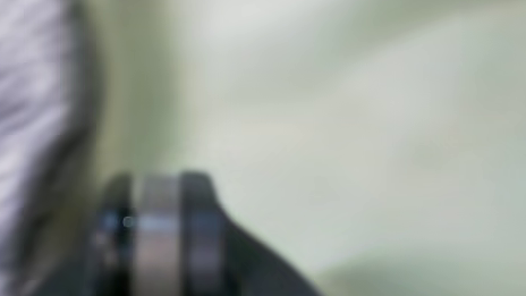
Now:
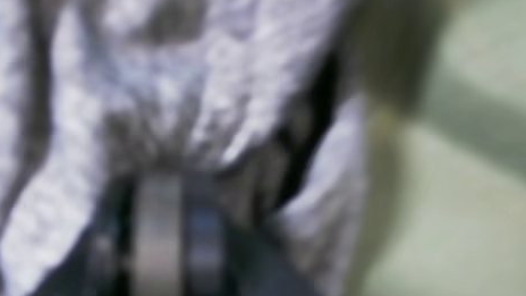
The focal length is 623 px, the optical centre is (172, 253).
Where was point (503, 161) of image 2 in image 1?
out of view
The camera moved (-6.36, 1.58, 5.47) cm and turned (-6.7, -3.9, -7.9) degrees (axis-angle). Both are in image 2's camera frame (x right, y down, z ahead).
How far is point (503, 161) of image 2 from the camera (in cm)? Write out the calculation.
Same point in image 1: out of view, so can't triangulate
Depth by eye ≈ 12.5 cm
